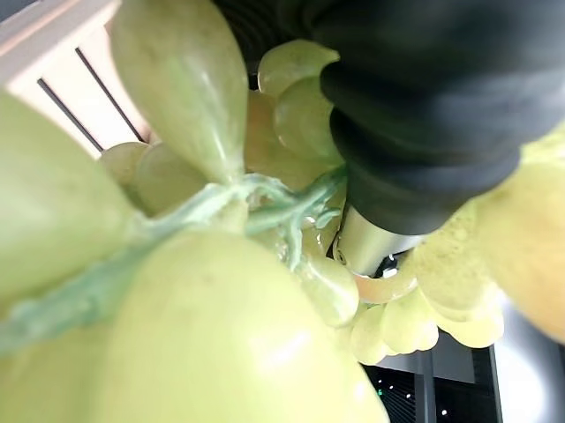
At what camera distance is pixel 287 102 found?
78 millimetres

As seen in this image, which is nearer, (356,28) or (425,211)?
(356,28)

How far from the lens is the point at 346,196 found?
83 millimetres

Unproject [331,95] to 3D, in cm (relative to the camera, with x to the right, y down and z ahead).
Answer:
(1.0, -3.0, 6.3)

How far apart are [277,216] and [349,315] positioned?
0.04m

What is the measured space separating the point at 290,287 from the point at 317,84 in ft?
0.18

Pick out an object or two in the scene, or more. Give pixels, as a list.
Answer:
- pale green stem [221, 202]

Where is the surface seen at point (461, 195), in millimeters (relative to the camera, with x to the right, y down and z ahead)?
(40, -7, 63)

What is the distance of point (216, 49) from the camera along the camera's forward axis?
62 millimetres

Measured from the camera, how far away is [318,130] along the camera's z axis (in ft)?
0.25

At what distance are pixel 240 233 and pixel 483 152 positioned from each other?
5.7 centimetres

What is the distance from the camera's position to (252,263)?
0.07 meters

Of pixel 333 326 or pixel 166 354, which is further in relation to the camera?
pixel 333 326

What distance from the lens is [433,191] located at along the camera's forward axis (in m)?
0.06

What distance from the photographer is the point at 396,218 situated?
0.07 metres

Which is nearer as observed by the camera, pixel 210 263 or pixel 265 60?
pixel 210 263

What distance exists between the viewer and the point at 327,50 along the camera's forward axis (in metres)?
0.08
